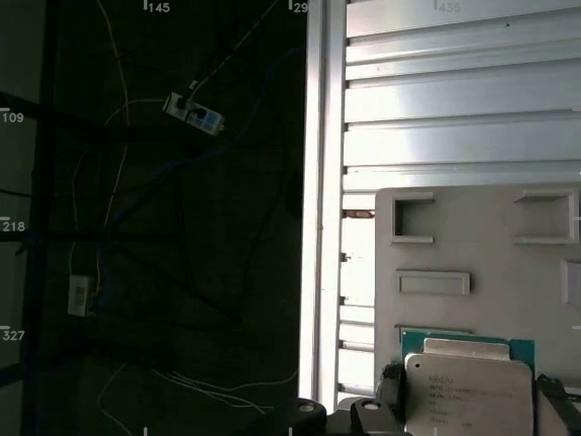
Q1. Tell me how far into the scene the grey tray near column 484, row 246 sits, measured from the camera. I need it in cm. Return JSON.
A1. {"result_cm": 31.5}

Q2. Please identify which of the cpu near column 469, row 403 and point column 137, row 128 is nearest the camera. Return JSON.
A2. {"result": "cpu near column 469, row 403"}

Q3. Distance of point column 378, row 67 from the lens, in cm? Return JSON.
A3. {"result_cm": 35.6}

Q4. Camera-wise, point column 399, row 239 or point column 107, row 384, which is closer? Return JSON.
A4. {"result": "point column 399, row 239"}

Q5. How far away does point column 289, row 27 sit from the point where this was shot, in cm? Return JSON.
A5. {"result_cm": 120.9}

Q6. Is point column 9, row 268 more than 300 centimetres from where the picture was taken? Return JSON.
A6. {"result": false}

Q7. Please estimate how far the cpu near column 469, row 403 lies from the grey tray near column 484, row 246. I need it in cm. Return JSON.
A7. {"result_cm": 20.8}

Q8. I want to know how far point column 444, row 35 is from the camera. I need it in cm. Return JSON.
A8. {"result_cm": 34.3}

